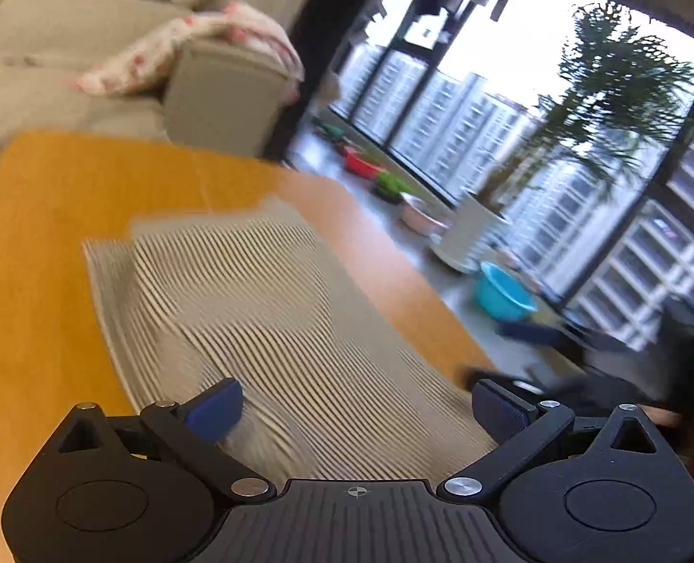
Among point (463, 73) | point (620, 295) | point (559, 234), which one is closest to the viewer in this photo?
point (620, 295)

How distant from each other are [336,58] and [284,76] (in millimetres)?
663

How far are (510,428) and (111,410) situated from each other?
0.172 meters

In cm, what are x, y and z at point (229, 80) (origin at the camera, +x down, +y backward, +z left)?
(-40.9, -62.6, 24.0)

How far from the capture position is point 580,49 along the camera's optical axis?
1.377m

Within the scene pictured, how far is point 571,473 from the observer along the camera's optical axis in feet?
0.178

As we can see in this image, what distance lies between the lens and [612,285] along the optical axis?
1.690 meters

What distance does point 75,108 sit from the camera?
489 millimetres

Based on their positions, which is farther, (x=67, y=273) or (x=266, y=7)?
(x=266, y=7)

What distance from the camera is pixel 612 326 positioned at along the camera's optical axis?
5.561 feet

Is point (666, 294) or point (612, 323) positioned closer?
point (666, 294)

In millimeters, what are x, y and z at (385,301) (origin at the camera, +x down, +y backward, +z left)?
(18, -322, -34)

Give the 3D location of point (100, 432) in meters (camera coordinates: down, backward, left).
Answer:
(0.037, -0.069, 0.062)

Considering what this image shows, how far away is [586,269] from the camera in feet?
5.928

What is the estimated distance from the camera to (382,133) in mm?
3059

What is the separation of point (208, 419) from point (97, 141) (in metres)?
0.360

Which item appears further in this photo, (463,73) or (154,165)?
(463,73)

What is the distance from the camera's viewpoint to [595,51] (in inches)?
50.95

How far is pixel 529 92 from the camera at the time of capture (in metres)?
1.946

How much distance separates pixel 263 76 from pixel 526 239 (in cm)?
196.9

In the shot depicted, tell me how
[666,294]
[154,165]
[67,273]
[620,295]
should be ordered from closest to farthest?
[67,273] < [154,165] < [666,294] < [620,295]

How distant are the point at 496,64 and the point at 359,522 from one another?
9.179 ft

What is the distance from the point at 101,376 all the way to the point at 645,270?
2258 millimetres
